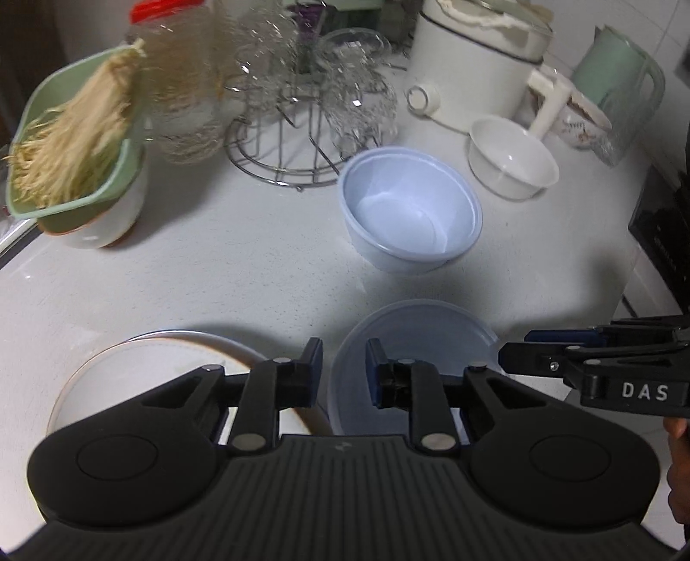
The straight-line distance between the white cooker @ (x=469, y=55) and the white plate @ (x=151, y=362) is 15.9 inches.
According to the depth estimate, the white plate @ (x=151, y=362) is 6.4 inches from the camera.
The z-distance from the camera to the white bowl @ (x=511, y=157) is 13.8 inches.
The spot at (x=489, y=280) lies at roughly 10.5 inches from the camera.
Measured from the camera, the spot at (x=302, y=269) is 10.0 inches away.
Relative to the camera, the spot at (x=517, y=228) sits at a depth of 12.0 inches.
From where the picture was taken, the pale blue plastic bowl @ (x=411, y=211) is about 11.6 inches away.
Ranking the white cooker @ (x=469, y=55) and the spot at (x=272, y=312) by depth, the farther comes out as the white cooker @ (x=469, y=55).
